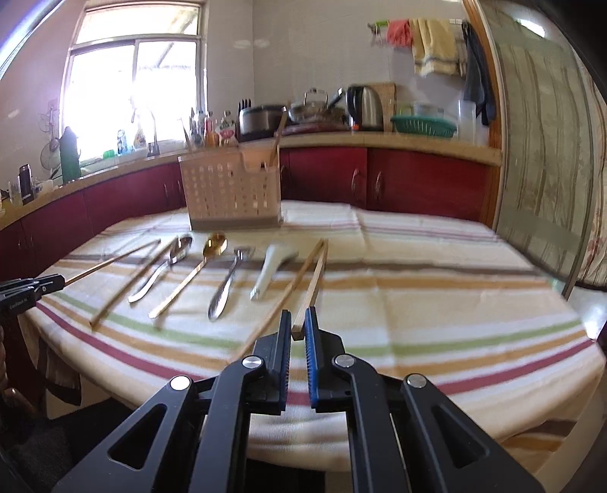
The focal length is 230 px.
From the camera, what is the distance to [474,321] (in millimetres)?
172

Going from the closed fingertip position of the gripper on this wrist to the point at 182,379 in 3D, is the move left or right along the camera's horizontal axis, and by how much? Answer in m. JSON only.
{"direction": "left", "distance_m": 0.040}

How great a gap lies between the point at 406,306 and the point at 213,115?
1.608m

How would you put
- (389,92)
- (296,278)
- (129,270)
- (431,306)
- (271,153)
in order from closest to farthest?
(431,306) → (296,278) → (129,270) → (271,153) → (389,92)

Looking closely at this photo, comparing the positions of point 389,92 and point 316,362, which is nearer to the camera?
point 316,362

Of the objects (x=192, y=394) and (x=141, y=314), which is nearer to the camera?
(x=192, y=394)

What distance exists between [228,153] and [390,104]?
41.20 inches

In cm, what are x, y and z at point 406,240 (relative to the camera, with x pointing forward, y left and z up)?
(34.5, -17.7, 3.1)

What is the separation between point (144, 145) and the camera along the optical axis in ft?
3.799

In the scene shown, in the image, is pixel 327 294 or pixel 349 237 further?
pixel 349 237

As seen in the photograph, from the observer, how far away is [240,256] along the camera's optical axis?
31.0 cm

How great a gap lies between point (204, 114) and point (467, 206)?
64.02 inches

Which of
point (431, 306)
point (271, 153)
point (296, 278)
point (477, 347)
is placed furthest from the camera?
point (271, 153)

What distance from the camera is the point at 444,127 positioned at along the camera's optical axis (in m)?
0.666

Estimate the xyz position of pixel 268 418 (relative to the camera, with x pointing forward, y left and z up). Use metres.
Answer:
(0.117, 0.017, -0.096)

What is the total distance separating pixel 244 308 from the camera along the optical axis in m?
0.216

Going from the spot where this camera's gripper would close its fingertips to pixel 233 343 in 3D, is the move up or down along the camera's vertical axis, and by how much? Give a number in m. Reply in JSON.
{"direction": "down", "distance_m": 0.031}

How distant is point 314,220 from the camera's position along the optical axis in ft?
1.445

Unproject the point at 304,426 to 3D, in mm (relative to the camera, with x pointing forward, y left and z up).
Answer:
(111, -5, -98)

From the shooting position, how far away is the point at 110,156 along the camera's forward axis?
0.988 metres

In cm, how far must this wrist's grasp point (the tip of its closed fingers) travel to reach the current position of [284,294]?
10.1

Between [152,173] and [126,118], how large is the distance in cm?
79.5

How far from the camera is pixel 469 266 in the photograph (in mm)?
264

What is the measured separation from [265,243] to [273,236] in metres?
0.028

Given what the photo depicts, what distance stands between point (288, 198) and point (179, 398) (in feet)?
3.152

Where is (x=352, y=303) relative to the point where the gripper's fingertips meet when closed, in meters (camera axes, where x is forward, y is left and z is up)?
(0.086, -0.052, -0.005)

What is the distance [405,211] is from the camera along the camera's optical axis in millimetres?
655
